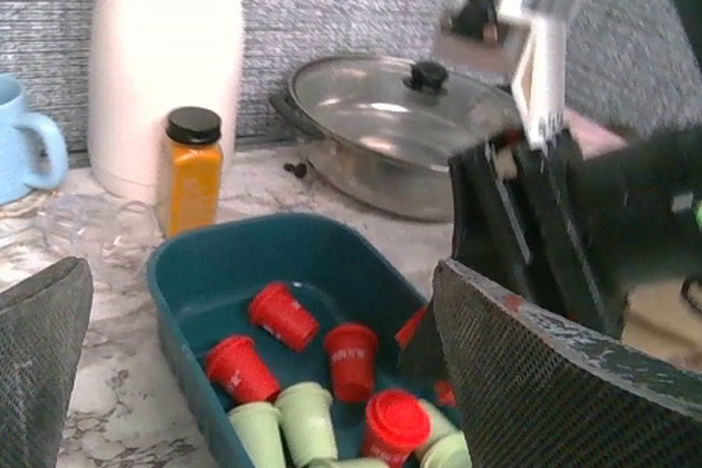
**How far ahead along the tool axis is the dark teal storage basket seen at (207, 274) from the TCP?
Options: 6 inches | 3 inches**
6 inches

**Left or right: where is the dark teal storage basket relative to the jaws?
Options: left | right**
left

